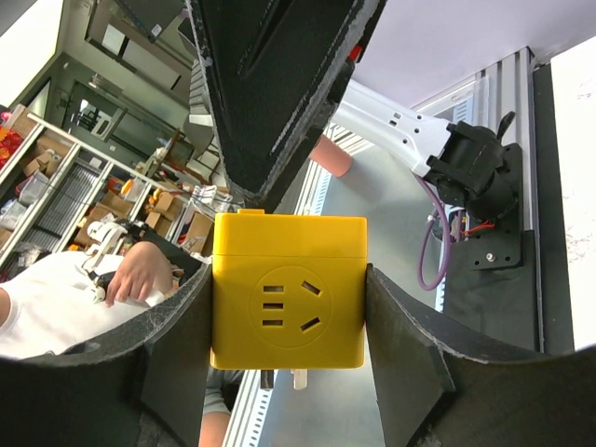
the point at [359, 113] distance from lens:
45.7 cm.
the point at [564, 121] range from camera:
49.8 cm.
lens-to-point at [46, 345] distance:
89.5 cm.
